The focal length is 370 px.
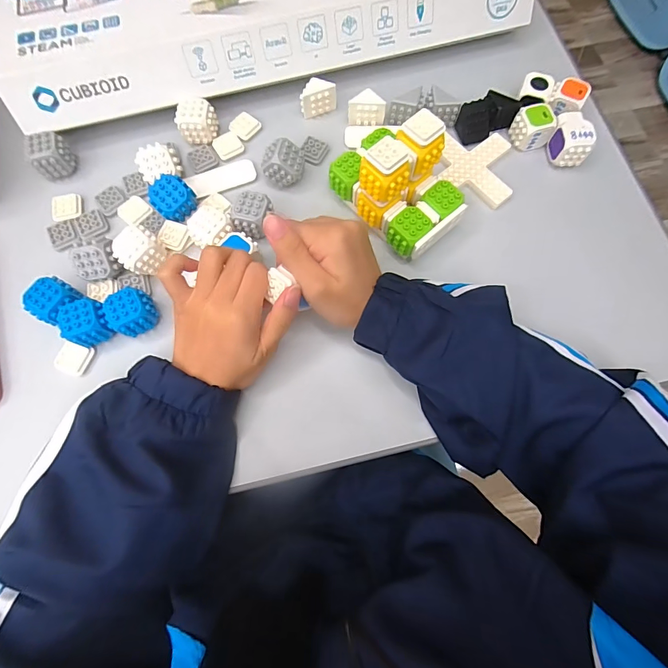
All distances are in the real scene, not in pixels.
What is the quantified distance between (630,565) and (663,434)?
0.274 ft

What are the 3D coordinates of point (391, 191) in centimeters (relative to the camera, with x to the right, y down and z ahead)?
(4.7, -11.7, 30.7)

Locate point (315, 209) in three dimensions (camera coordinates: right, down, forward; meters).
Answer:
(-0.018, -0.126, 0.379)

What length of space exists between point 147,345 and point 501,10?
50.2 centimetres

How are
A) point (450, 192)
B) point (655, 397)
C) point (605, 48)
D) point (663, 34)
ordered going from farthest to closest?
1. point (605, 48)
2. point (663, 34)
3. point (450, 192)
4. point (655, 397)

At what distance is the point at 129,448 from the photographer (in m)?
0.265

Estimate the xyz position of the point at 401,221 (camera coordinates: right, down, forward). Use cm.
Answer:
(6.0, -9.9, 32.9)

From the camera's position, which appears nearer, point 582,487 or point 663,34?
point 582,487

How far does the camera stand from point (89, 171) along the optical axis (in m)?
0.408

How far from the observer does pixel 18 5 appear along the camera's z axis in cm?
37.8

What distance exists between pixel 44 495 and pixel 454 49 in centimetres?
58.7

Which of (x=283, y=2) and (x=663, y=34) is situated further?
(x=663, y=34)

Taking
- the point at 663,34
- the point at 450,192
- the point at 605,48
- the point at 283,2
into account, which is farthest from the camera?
the point at 605,48

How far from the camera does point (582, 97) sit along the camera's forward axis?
377 millimetres

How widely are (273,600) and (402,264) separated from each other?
34.5 centimetres

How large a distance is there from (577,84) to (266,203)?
1.110 feet

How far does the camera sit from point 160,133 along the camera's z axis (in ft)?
1.386

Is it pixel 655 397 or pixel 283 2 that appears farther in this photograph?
pixel 283 2

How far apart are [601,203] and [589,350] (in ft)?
0.512

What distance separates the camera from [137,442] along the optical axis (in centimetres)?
26.5

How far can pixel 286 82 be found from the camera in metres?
0.403

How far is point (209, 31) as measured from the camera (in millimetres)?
364

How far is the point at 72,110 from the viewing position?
14.67 inches
